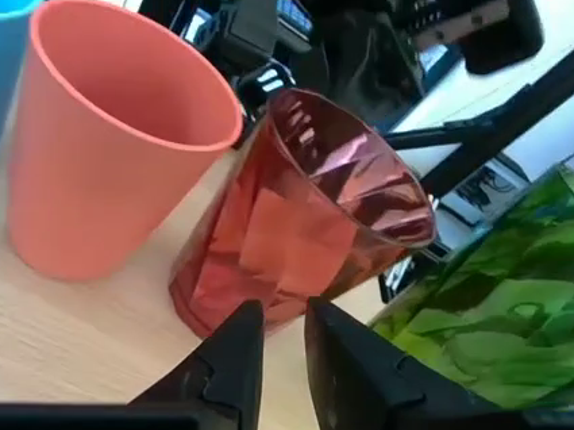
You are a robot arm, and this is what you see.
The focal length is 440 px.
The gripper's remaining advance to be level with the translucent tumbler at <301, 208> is 5.7 cm.
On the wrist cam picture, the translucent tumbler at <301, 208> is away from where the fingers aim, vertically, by 1.1 cm up.
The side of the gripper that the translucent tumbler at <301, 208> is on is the right.
